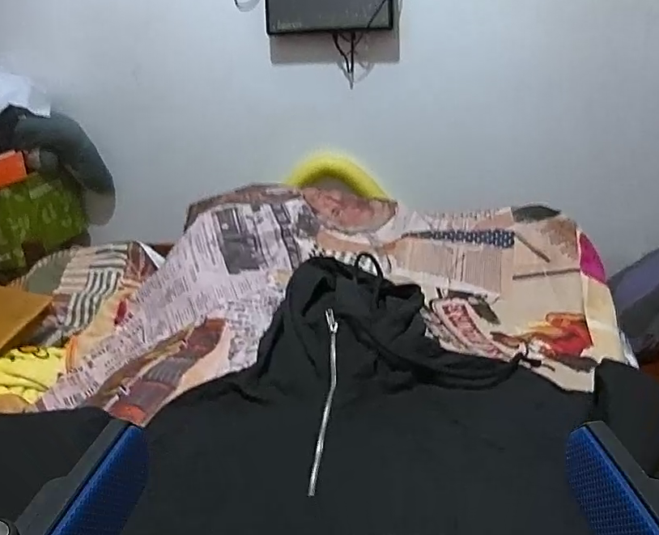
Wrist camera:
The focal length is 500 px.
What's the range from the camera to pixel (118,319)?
0.80 metres
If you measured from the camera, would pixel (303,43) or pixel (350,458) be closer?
pixel (350,458)
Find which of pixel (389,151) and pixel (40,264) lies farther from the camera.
pixel (389,151)
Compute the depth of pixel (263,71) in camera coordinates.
1.56 metres
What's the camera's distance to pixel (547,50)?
1.35 metres
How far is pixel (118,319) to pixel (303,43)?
1.10 metres
